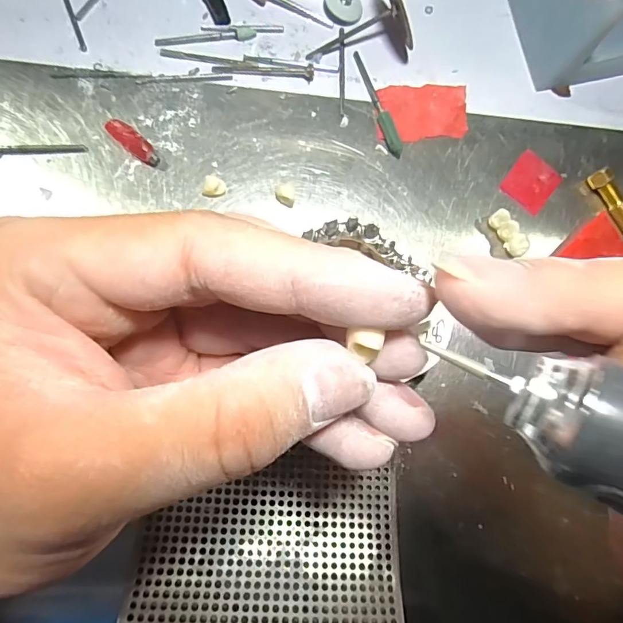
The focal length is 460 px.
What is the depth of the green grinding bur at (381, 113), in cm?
21.2
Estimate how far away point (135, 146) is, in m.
0.199
